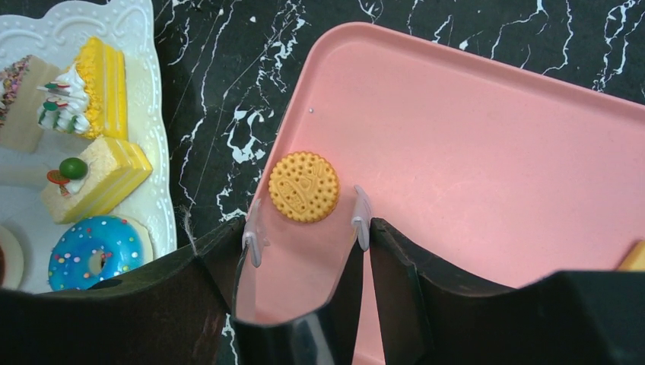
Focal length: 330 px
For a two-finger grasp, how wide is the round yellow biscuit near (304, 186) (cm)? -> 4.8 cm
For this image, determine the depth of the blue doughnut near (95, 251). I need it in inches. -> 8.6 in
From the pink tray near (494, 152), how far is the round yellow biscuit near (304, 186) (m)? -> 0.129 m
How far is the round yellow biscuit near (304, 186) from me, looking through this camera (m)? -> 0.222 m
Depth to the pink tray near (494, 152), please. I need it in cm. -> 21.8 cm
